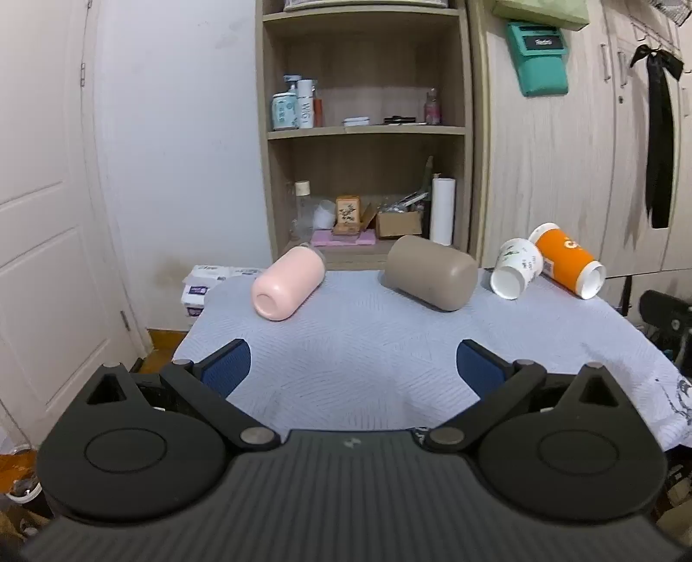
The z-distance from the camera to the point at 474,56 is 56.7 cm.
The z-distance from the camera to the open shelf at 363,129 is 66.7 cm.
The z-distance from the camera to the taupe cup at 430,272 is 37.4 cm.
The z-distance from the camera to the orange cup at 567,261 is 40.4 cm.
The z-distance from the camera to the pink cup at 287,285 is 36.6 cm.
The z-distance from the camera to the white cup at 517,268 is 38.2 cm.
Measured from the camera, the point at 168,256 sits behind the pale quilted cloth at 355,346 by 84.2 cm.
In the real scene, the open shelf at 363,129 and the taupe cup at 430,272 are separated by 43.0 cm, point to point.
